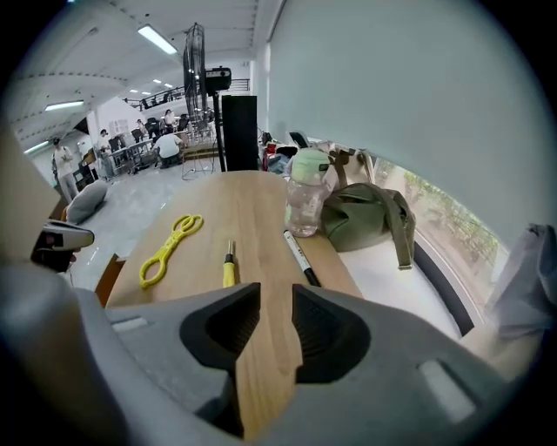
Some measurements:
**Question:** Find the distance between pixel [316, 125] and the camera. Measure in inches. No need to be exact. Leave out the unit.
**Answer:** 27

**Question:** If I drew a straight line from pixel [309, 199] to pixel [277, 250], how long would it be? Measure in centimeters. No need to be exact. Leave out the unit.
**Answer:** 12

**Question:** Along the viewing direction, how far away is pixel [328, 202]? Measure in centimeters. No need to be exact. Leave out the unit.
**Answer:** 28

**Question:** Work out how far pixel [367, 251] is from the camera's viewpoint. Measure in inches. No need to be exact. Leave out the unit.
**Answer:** 13

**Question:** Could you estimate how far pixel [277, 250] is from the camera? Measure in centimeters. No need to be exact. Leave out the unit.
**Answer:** 27

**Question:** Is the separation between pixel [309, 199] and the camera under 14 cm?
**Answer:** no

